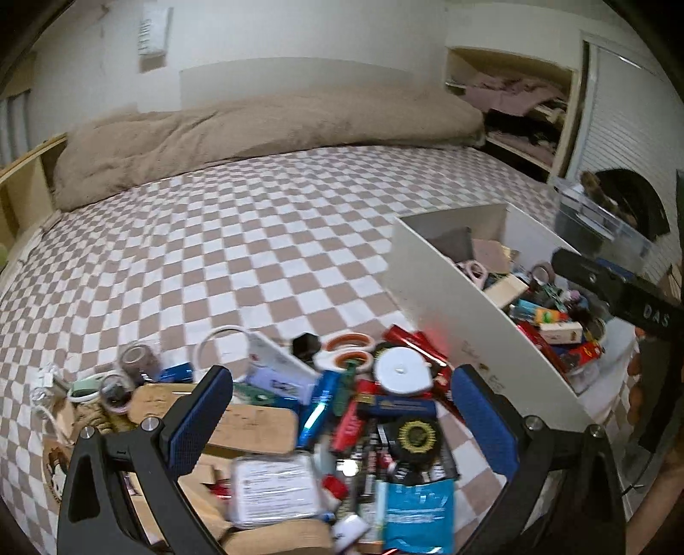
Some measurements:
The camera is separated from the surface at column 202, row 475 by 153 mm.
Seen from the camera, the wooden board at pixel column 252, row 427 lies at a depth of 192 mm.
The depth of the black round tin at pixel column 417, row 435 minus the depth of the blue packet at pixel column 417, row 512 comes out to 49 mm.
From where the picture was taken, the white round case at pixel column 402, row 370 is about 241 mm away.
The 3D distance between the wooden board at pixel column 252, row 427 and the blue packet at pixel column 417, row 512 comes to 152 mm.
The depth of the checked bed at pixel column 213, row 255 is 406 mm.
